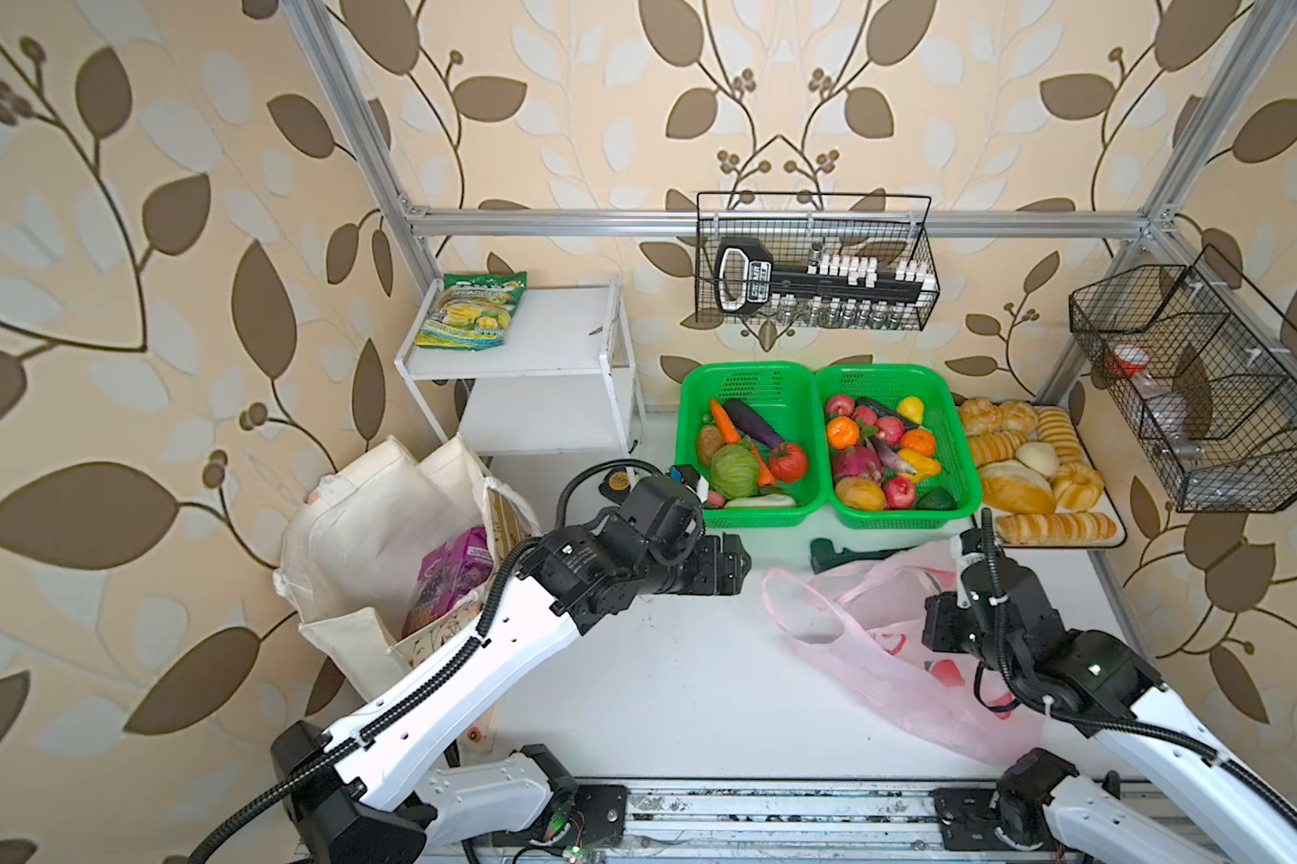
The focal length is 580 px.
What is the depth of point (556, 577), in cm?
48.1
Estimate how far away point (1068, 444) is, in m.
1.12
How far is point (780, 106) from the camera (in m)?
0.82
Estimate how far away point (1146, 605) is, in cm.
95.9
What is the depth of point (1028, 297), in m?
1.05
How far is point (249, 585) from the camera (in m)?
0.66
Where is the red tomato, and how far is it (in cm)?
(787, 464), 104.3 cm
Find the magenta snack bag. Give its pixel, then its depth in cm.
(441, 578), 84.1 cm
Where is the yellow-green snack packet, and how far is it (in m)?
(471, 313), 0.855 m
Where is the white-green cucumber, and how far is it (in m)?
(770, 501), 1.023 m
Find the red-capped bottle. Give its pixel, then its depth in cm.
(1127, 361), 82.2 cm
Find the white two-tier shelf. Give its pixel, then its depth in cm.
(563, 377), 82.5 cm
